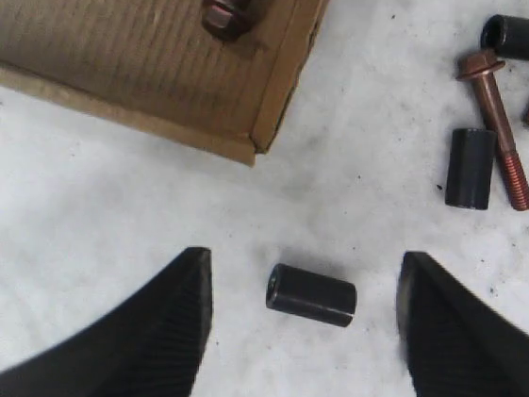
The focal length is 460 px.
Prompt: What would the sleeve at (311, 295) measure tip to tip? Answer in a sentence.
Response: The longest side of the sleeve at (311, 295) is approximately 35 millimeters.

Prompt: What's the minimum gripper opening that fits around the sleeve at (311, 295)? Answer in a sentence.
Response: The width of the sleeve at (311, 295) is 17 millimeters.

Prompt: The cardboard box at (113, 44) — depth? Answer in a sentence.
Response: The estimated depth of the cardboard box at (113, 44) from the camera is 174 millimeters.

